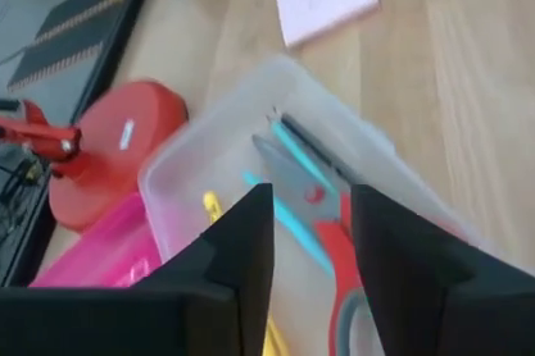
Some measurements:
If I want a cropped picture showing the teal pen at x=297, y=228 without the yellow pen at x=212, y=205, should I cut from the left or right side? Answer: left
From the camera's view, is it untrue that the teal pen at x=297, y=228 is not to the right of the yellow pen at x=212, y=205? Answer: yes
